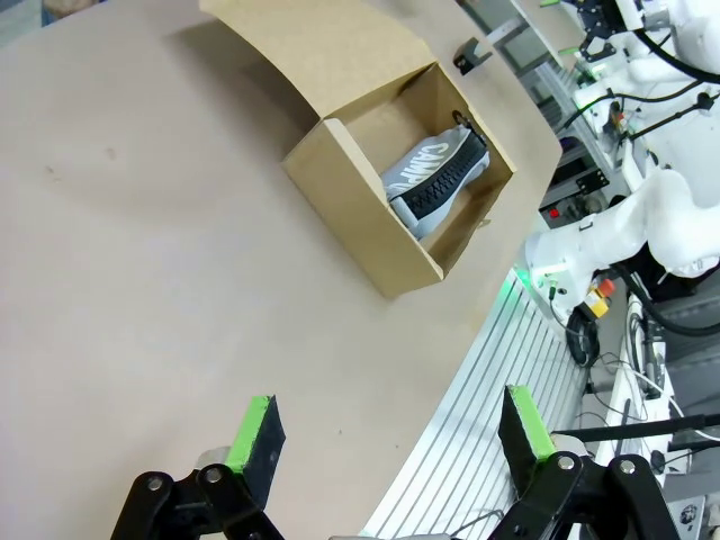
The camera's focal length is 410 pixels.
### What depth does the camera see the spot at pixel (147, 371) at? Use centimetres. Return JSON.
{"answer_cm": 28.2}

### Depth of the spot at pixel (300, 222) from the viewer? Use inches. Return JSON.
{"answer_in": 15.7}

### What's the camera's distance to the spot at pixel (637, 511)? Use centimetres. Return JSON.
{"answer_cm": 6.5}

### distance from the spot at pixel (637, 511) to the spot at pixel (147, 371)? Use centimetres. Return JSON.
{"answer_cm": 31.5}

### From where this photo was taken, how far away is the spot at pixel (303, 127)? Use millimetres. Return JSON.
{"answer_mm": 428}

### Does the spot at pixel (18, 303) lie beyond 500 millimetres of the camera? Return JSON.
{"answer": false}

